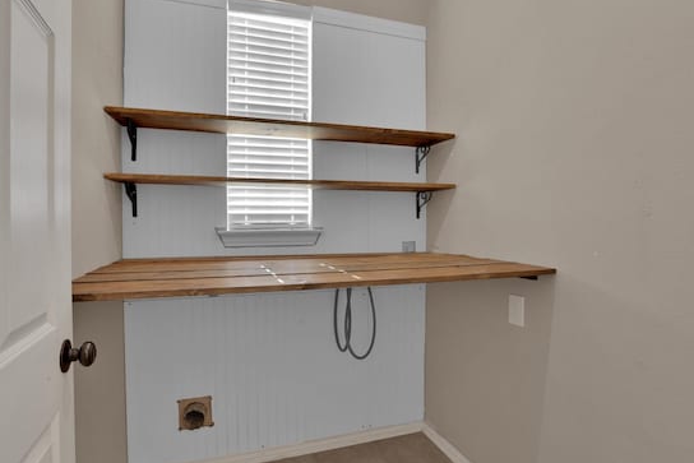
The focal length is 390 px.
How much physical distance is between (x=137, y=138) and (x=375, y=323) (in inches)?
62.3

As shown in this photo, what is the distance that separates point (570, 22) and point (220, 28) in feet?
5.24

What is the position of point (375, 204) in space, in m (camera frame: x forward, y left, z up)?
(2.26, -0.17, 0.16)

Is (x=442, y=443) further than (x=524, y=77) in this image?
Yes

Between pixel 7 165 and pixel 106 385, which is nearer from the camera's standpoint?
pixel 7 165

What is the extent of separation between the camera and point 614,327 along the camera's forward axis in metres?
1.29

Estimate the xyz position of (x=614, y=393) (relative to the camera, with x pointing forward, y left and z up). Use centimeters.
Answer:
(128, -89, -54)

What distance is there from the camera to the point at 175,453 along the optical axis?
191 centimetres

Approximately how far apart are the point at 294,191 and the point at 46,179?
4.52 ft

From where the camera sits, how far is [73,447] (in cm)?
92

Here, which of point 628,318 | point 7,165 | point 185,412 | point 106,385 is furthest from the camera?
point 185,412

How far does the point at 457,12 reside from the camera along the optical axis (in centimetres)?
207

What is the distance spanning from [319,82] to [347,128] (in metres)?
0.44

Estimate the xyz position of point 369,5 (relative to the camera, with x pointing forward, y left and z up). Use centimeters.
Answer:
(224, -13, 132)

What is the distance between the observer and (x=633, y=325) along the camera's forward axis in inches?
48.2

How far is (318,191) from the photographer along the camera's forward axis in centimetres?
214

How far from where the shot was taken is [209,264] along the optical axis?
1.73m

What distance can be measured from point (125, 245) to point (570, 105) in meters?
2.00

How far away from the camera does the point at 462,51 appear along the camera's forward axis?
203 cm

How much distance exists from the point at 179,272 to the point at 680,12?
1.82 metres

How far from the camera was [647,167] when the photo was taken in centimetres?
117

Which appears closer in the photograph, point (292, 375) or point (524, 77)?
point (524, 77)

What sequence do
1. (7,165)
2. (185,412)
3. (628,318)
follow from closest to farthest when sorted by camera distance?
1. (7,165)
2. (628,318)
3. (185,412)
